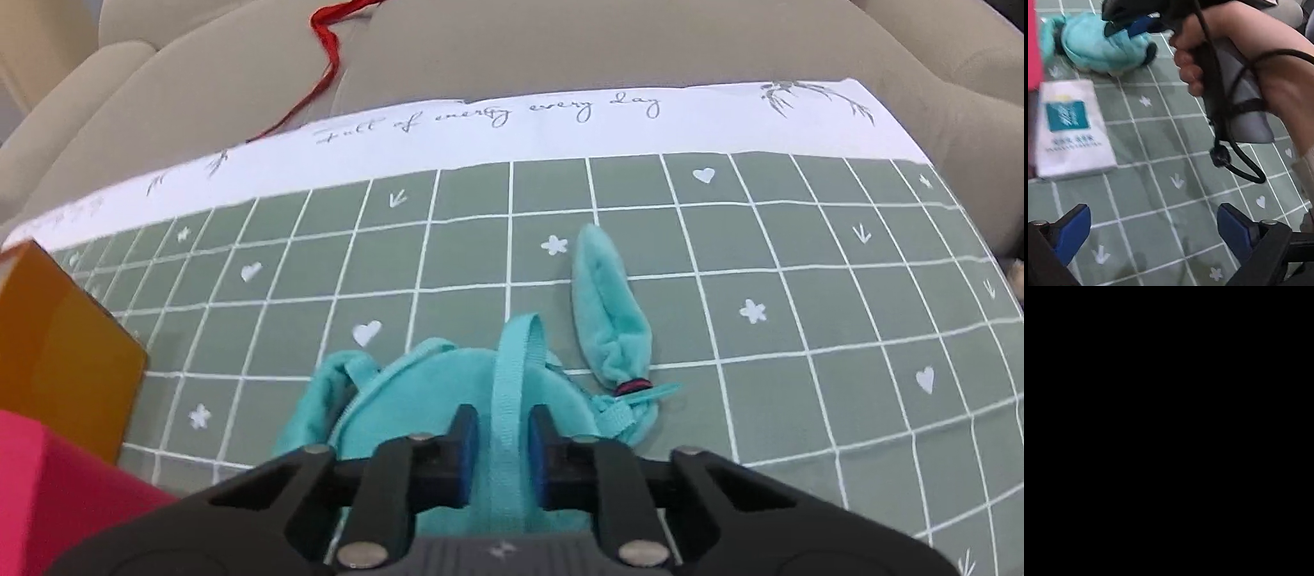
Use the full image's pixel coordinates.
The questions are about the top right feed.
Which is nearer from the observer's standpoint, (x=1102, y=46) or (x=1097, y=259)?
(x=1097, y=259)

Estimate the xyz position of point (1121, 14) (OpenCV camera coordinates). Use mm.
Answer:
(-42, -113, 236)

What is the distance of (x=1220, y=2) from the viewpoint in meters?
0.188

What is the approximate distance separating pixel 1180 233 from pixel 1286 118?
13.5 centimetres

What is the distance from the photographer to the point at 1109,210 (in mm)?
231

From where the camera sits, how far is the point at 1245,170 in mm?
318

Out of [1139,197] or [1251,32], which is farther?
[1139,197]

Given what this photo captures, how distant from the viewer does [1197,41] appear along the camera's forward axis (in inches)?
7.61

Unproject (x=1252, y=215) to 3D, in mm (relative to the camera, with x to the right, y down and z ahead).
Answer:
(86, 75, 290)

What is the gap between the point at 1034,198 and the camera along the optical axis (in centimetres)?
21.0

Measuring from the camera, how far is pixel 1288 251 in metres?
0.081

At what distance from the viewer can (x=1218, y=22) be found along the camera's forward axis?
179mm

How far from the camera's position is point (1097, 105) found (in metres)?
0.268

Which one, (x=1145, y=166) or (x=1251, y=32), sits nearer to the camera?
(x=1251, y=32)

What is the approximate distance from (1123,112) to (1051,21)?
0.436 ft

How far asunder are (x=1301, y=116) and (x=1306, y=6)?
2.205 m

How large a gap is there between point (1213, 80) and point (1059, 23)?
0.205 m
